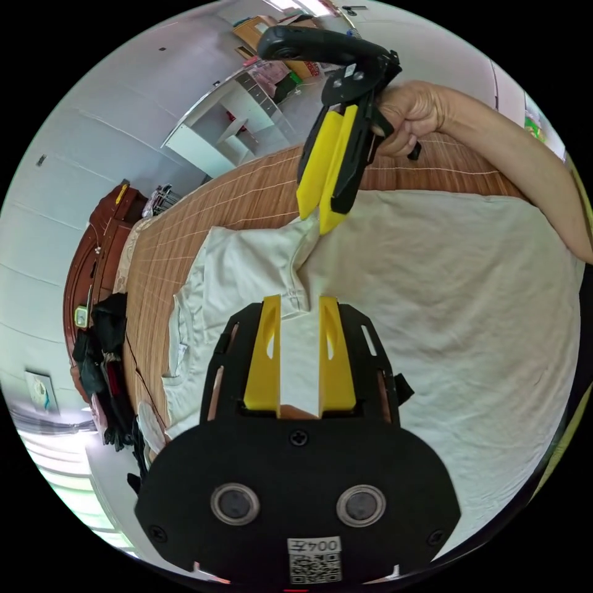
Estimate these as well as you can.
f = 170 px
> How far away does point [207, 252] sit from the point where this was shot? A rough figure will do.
32 centimeters
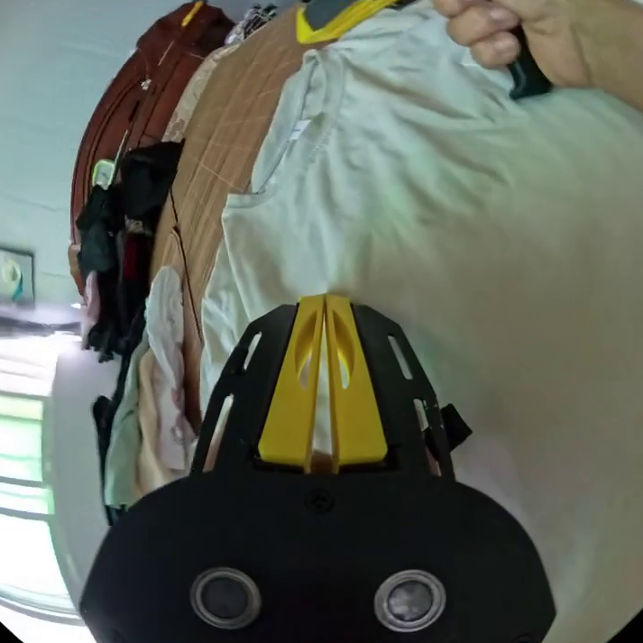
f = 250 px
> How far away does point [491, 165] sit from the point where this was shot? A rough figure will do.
12 centimeters
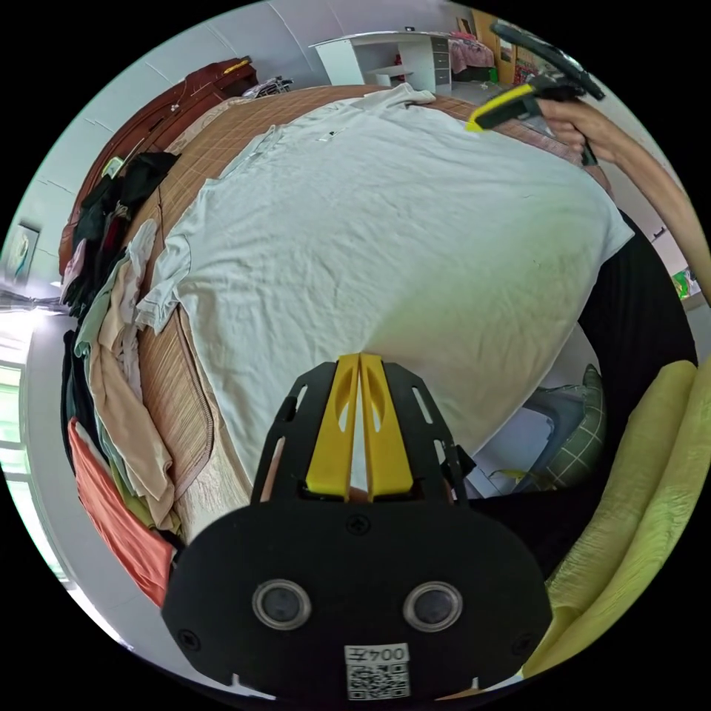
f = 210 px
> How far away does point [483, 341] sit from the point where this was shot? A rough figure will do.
18 centimeters
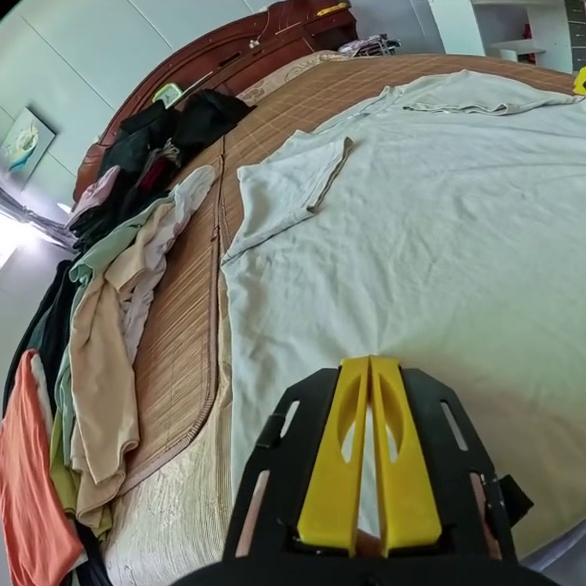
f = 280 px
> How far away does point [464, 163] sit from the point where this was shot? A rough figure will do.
32 centimeters
